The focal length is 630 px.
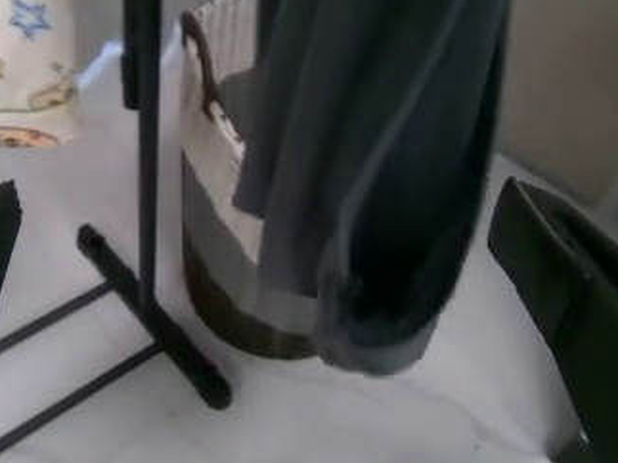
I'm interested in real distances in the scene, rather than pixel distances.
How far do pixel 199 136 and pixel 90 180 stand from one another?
523mm

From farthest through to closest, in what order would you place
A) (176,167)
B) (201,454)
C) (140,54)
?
(176,167), (201,454), (140,54)

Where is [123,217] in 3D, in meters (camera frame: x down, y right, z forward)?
(-0.026, -0.342, 1.110)

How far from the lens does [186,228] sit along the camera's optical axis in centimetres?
88.9

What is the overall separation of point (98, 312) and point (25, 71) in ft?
2.181

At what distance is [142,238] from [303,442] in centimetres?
38.4

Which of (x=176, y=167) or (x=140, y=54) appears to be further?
(x=176, y=167)

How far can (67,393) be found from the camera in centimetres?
87.8

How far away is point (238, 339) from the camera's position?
0.962m

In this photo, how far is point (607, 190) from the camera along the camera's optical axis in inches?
54.39

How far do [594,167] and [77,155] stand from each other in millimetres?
1051

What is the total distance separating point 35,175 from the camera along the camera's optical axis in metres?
1.129

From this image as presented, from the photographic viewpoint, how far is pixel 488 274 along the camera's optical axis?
1.215 m

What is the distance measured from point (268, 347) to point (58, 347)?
1.064 ft

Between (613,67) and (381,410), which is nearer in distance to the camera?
(381,410)

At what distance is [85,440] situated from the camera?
0.843 meters

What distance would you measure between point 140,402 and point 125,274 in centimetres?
21.2

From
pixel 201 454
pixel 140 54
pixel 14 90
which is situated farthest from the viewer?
pixel 201 454

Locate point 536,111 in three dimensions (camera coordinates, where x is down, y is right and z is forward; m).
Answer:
(-0.252, 0.468, 1.392)

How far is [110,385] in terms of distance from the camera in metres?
0.902

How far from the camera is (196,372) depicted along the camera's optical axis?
922mm

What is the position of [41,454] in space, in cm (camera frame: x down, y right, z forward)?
(30.9, -36.8, 81.6)
